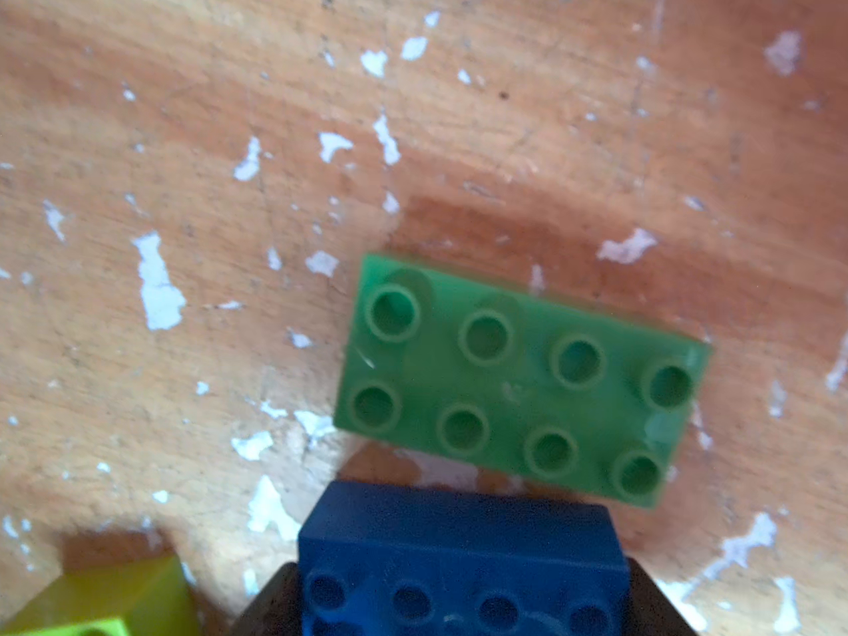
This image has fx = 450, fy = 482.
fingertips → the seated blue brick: 0.9 centimeters
